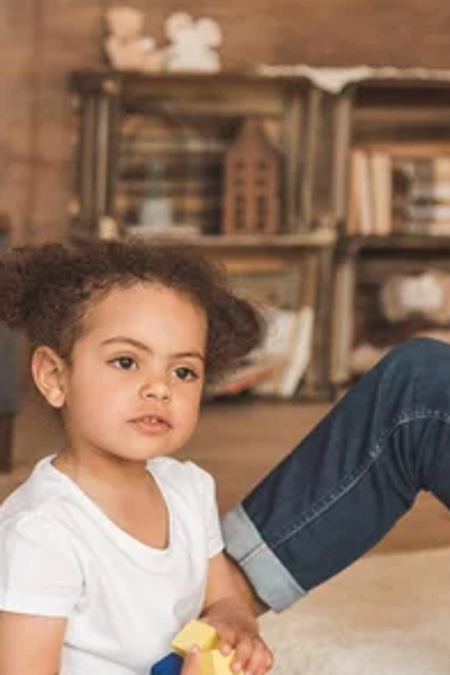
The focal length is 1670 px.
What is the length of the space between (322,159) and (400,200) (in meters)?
0.27

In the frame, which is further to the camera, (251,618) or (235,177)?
(235,177)

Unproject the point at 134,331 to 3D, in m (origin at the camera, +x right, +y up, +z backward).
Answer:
(-0.08, 0.01, -1.54)

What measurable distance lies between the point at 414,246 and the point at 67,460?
3226 mm

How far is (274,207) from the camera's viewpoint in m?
4.46

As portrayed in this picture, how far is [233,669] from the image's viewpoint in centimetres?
149

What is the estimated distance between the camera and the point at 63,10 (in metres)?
4.44

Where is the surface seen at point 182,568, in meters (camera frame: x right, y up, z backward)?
(-0.04, -0.22, -1.61)

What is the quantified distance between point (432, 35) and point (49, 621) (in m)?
3.68

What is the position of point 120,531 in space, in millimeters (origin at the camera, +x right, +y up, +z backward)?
(-97, -180, -1543)

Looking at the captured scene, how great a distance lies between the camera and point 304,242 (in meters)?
4.43

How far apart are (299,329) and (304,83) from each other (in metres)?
0.65

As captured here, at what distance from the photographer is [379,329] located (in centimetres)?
480

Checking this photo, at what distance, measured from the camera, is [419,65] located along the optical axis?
16.0 ft

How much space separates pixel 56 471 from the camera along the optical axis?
1572 mm

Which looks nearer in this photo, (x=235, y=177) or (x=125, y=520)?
(x=125, y=520)

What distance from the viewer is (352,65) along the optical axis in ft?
15.7

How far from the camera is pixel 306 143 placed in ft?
14.7

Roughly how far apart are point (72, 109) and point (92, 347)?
3.02 meters

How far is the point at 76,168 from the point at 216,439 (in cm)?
99
